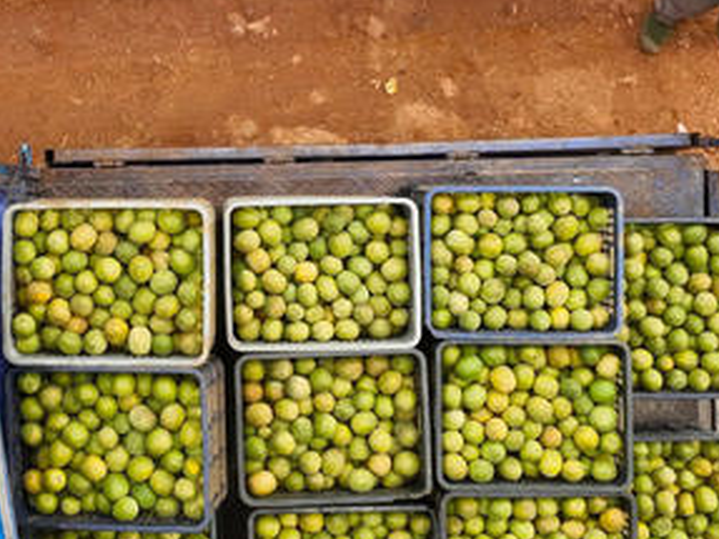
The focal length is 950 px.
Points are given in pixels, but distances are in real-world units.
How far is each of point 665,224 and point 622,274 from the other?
54 centimetres

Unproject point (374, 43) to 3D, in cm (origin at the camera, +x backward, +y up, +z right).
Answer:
(-657, 158, 10)

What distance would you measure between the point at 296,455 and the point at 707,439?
7.41 feet

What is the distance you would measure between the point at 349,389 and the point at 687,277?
74.8 inches

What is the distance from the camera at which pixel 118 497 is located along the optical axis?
4.51 m

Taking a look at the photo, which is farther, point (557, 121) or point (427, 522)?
point (557, 121)

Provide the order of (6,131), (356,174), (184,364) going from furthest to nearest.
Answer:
1. (6,131)
2. (356,174)
3. (184,364)

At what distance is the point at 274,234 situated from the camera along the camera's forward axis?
15.2 ft

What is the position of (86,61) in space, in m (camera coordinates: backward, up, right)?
(-6.36, 1.43, -1.89)

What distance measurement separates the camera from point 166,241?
15.0ft

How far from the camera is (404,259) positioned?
477cm

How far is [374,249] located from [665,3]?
2841 millimetres

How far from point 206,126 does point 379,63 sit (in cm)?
128

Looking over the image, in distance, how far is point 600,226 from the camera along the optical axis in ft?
16.0

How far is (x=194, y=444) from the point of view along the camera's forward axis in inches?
179

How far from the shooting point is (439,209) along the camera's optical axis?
15.8 feet

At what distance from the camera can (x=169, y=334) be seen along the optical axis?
4.51 metres

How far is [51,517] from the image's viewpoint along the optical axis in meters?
4.58

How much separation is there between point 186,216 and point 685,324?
2.68 m

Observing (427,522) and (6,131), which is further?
(6,131)

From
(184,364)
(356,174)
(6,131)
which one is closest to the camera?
(184,364)

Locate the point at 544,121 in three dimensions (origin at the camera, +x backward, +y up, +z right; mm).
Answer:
(-6630, 1032, 1273)
